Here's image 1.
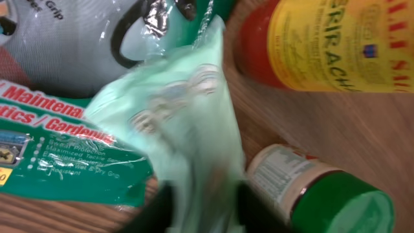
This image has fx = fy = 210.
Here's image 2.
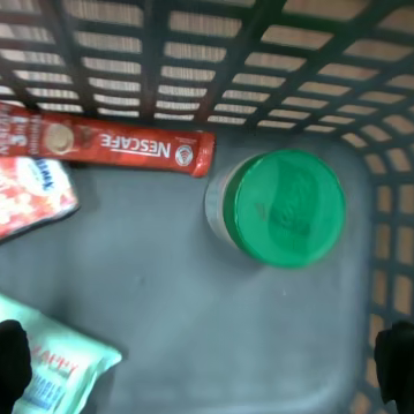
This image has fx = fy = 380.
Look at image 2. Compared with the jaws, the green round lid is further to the right in the image.
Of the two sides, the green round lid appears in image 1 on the right.
